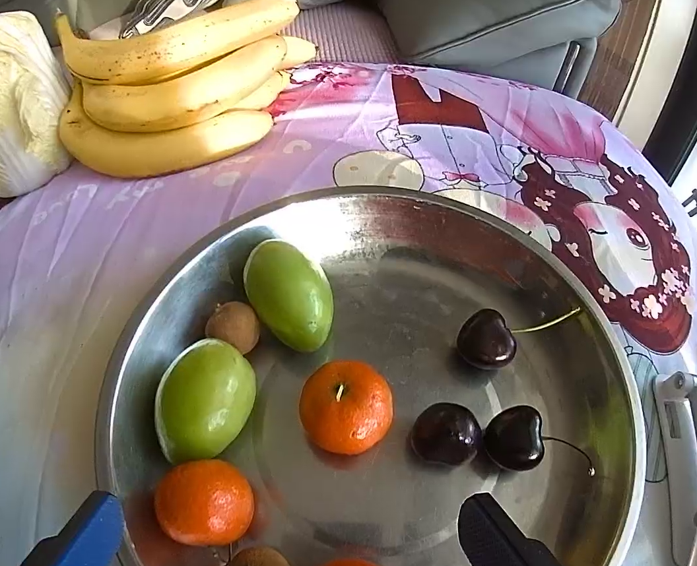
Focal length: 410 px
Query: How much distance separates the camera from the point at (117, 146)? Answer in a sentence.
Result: The point at (117, 146) sits about 25.8 cm away.
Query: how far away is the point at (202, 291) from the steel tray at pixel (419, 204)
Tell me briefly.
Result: Just about 11.9 cm.
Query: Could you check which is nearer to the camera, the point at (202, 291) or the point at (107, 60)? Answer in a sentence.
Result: The point at (202, 291) sits closer.
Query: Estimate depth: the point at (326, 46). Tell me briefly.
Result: About 45.4 cm.
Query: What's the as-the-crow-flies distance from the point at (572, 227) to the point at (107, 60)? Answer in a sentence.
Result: That's roughly 33.9 cm.
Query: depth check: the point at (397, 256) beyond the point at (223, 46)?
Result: nope
